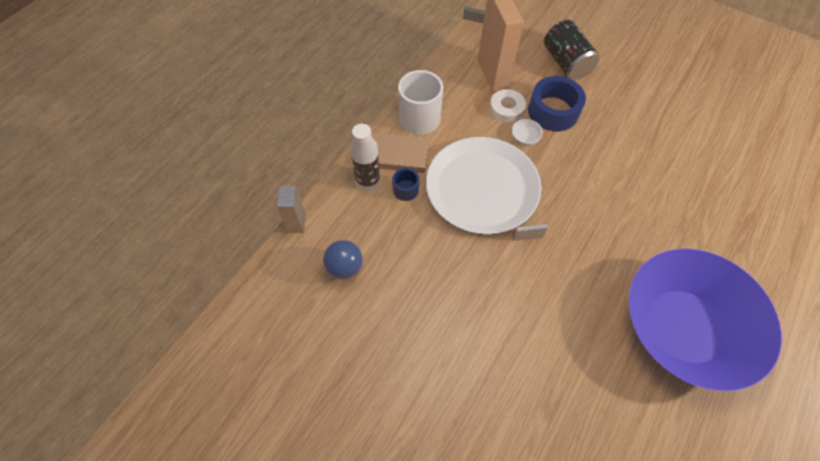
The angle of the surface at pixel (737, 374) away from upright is 42 degrees.
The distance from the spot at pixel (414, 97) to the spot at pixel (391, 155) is 150 millimetres.
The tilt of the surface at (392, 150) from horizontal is 0 degrees.
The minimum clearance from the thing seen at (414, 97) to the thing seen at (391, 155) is 21 millimetres.
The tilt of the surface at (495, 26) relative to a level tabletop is 90 degrees.
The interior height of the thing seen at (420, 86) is 85 millimetres.
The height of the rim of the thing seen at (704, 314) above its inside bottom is 57 millimetres.
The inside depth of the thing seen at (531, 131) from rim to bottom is 14 millimetres.
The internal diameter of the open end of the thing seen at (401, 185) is 41 millimetres.
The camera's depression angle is 62 degrees.
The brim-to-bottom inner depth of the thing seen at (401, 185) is 35 millimetres.
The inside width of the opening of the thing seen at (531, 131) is 56 millimetres.
